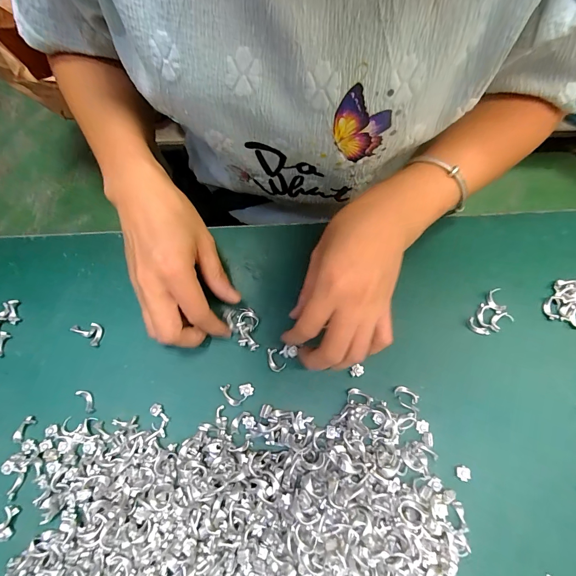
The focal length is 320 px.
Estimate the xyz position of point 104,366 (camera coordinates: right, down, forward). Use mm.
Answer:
(-152, 65, 268)

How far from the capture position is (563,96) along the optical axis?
0.815 ft

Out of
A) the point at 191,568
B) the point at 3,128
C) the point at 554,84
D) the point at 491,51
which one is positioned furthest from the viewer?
the point at 3,128

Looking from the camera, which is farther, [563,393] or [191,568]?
[563,393]

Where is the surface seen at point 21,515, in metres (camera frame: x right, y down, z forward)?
(-0.194, 0.166, 0.236)

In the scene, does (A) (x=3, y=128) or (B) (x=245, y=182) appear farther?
(A) (x=3, y=128)

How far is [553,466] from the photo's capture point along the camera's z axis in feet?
0.79

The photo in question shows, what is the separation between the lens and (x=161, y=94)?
220 millimetres

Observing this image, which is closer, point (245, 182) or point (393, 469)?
point (393, 469)

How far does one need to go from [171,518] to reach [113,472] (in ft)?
0.18

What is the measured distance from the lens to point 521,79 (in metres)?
0.25

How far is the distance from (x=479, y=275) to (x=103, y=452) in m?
0.34

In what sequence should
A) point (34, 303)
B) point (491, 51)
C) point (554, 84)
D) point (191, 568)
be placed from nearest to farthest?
point (491, 51) → point (191, 568) → point (554, 84) → point (34, 303)

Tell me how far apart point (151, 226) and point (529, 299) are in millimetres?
310

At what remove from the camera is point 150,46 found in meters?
0.19

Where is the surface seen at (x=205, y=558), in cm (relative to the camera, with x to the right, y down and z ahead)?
(-5.5, 18.3, 21.9)

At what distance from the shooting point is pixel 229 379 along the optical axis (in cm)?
26.2

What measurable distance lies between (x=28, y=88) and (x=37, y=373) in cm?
80.2

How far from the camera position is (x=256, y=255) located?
0.962 feet

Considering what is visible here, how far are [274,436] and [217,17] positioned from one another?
269 millimetres

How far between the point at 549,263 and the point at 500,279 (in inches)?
1.70

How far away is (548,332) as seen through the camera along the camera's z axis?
0.27 metres

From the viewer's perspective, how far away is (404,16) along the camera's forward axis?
162 mm
